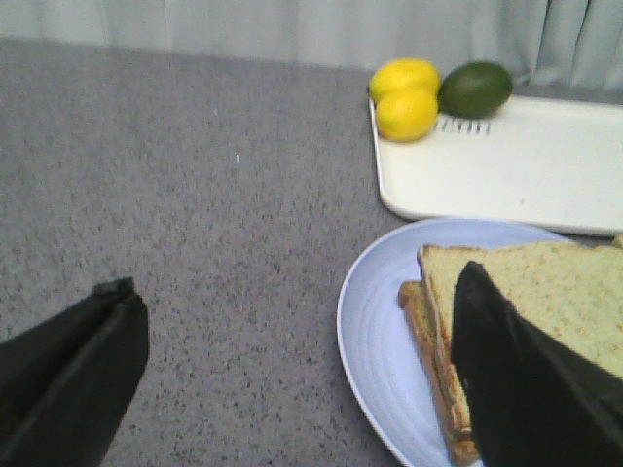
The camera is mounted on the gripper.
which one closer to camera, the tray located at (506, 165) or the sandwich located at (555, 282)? the sandwich
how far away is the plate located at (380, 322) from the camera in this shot 318 mm
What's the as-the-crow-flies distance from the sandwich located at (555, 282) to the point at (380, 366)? 114 mm
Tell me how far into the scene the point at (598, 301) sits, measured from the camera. 269 mm
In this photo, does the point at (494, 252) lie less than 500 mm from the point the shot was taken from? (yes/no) yes
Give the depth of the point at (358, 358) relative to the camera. 283 mm
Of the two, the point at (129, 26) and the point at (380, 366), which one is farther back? the point at (129, 26)
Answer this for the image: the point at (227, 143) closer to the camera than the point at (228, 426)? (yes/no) no
